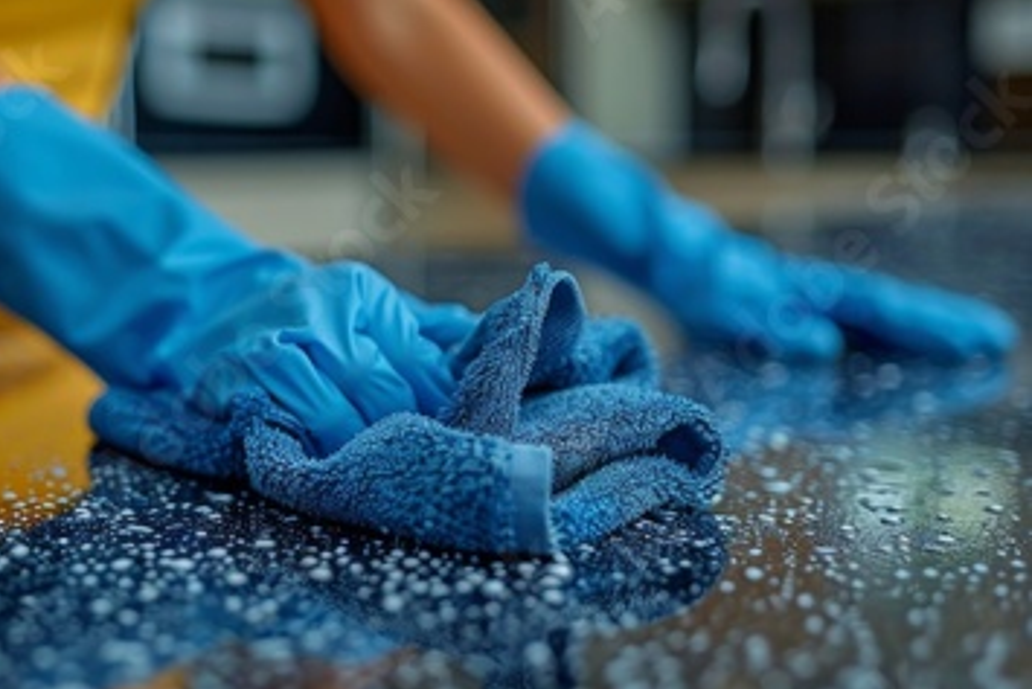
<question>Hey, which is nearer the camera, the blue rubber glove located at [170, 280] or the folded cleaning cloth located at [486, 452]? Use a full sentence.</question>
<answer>Between the blue rubber glove located at [170, 280] and the folded cleaning cloth located at [486, 452], the one that comes first in depth is the folded cleaning cloth.</answer>
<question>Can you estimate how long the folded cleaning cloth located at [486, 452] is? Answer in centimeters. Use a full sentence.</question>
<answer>A ruler laid along the folded cleaning cloth located at [486, 452] would read about 22.4 cm.</answer>
